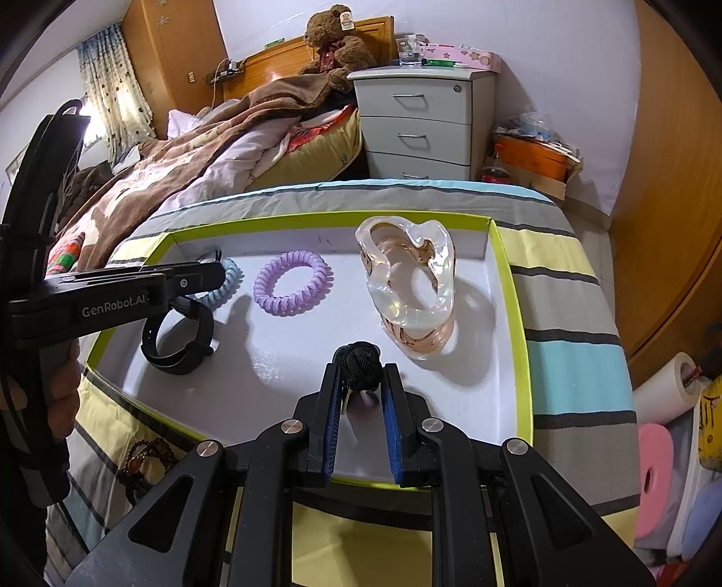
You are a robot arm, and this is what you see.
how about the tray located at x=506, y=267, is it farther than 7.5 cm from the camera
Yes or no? Yes.
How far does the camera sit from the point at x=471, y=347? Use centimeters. 13.9 cm.
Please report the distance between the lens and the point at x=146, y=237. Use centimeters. 30.5 cm.
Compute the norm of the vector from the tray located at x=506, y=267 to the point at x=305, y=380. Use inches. 4.8 in.
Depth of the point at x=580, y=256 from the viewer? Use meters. 0.165 m.
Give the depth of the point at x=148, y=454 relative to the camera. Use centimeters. 11.4 cm.
